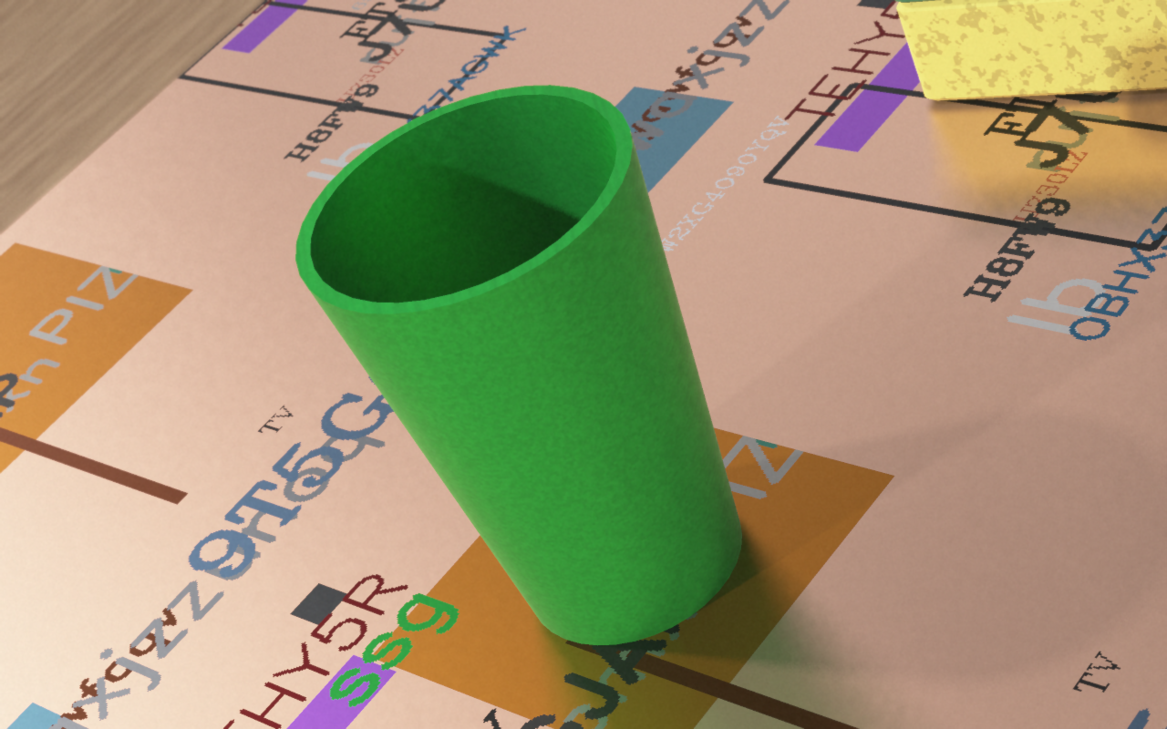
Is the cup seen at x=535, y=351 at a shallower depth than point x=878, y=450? yes
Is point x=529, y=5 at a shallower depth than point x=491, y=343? no
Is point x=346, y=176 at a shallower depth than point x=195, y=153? yes
